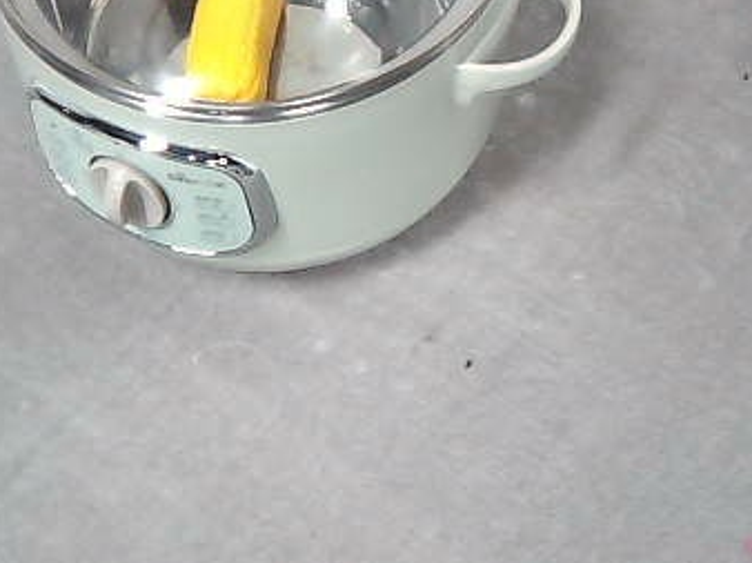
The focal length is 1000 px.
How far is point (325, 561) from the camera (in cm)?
46.8
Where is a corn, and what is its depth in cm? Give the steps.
Pixel: (239, 7)
Opposite edges: (199, 0), (283, 15)
Size in pixels = √((283 - 199)² + (15 - 0)²) = 85 px
Real size ≈ 4.3 cm
Distance from the camera = focal length × real size / size in pixels = 1000 × 4.3 / 85 = 50.6 cm
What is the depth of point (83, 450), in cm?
49.3
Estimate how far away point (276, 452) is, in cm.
48.9
